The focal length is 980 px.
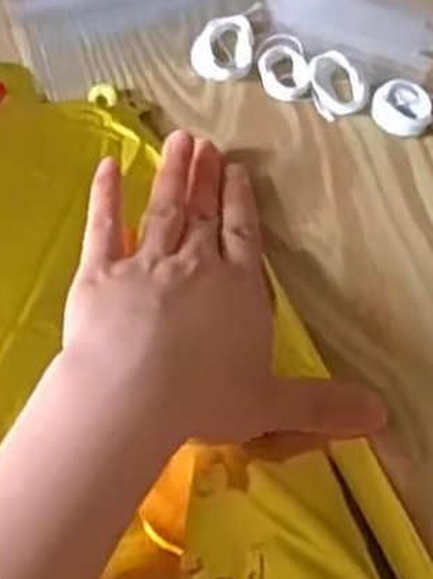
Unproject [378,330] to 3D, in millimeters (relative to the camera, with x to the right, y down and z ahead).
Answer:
(66, 16, 402)

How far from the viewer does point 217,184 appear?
1.409 ft

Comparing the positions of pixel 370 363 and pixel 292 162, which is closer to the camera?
pixel 370 363

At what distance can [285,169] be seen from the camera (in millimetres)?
442

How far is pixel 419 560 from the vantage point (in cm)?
36.0

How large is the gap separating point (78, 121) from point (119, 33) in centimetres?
6.3

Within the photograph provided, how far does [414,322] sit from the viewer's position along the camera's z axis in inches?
15.87

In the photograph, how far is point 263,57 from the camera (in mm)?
461

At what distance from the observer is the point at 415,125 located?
0.439 meters

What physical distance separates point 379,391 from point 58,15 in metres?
0.253

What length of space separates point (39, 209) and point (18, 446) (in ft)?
0.521

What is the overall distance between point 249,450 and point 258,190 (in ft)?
0.389

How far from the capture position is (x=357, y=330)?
40.3cm

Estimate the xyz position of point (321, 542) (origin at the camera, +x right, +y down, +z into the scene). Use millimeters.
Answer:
(38, 89, 367)

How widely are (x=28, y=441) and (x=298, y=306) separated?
0.146 meters

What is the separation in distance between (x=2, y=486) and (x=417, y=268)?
0.201 m

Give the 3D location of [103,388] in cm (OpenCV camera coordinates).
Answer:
(-3.5, 3.0, 31.0)

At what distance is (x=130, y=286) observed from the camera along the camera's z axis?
0.364 metres

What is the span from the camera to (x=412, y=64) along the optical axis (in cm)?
45.5
